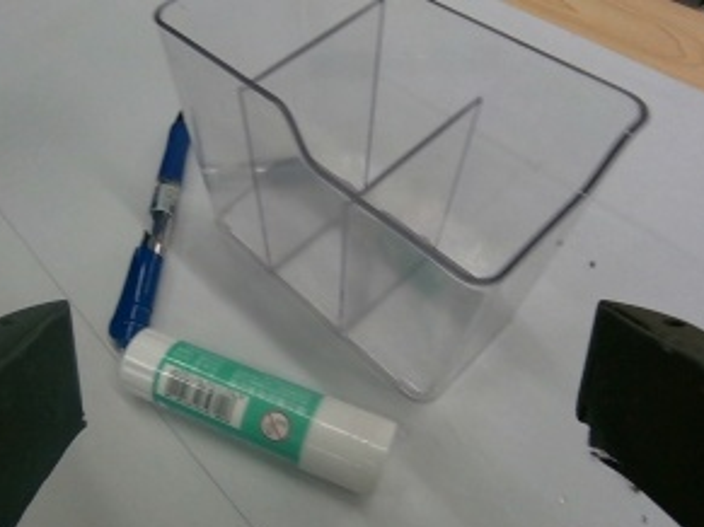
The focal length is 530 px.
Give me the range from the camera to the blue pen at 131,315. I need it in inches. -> 8.4 inches
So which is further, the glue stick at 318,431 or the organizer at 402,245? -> The glue stick
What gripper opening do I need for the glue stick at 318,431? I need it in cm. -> 2.2 centimetres
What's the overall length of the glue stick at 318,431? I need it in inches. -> 3.8 inches
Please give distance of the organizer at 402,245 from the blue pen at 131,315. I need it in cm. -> 12.4 centimetres
